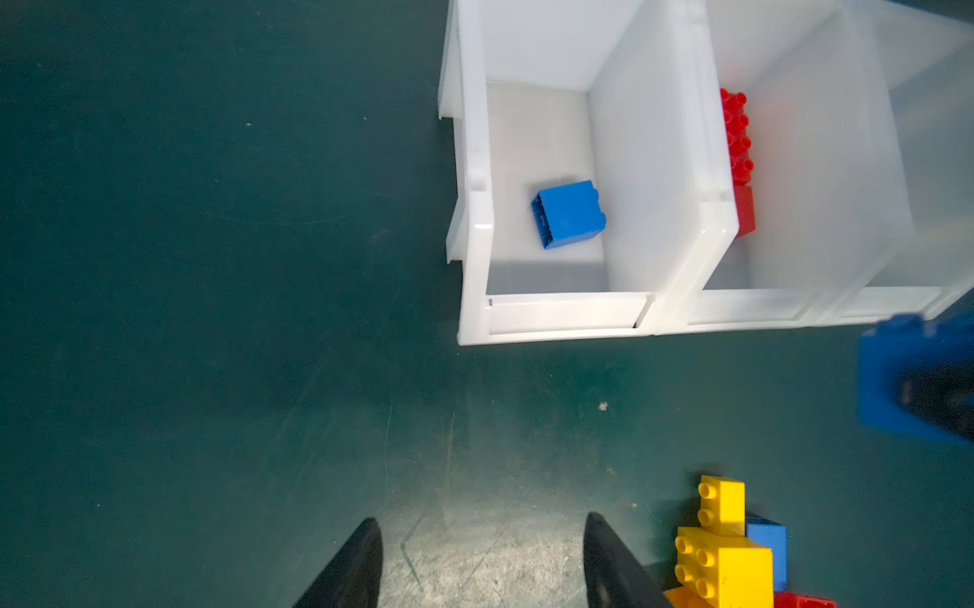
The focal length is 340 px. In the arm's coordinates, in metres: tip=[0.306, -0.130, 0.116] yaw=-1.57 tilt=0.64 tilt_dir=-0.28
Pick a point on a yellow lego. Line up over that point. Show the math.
Yellow lego: pixel (725, 566)
Going straight down, the gripper lands at: (440, 446)
Offset right in the picture ~ 0.161 m
Offset up in the picture ~ -0.064 m
Picture right, in the arm's axes = (cos(yaw), sin(yaw)) = (cos(-1.57), sin(-1.57)) = (0.001, -1.000)
Picture up, in the arm's axes = (-sin(yaw), cos(yaw)) = (1.000, 0.001)
Move = offset right * picture right + offset up * picture up = 0.161 * (0.001, -1.000) + (-0.064) * (1.000, 0.001) = (-0.064, -0.161) m
New position = tip + move = (0.306, -0.130) + (-0.064, -0.161) = (0.242, -0.291) m
Length of the move = sqrt((-0.064)**2 + (-0.161)**2) = 0.173 m
Lined up already (within 0.02 m)? 0.173 >= 0.02, so no
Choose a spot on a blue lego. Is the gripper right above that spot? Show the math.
Blue lego: pixel (569, 216)
Going straight down, the gripper lands at: (440, 446)
Offset right in the picture ~ 0.078 m
Offset up in the picture ~ 0.131 m
Picture right, in the arm's axes = (cos(yaw), sin(yaw)) = (cos(-1.57), sin(-1.57)) = (0.001, -1.000)
Picture up, in the arm's axes = (-sin(yaw), cos(yaw)) = (1.000, 0.001)
Move = offset right * picture right + offset up * picture up = 0.078 * (0.001, -1.000) + 0.131 * (1.000, 0.001) = (0.131, -0.078) m
New position = tip + move = (0.306, -0.130) + (0.131, -0.078) = (0.437, -0.208) m
Length of the move = sqrt(0.131**2 + (-0.078)**2) = 0.152 m
Lined up (within 0.02 m)? 0.152 >= 0.02, so no
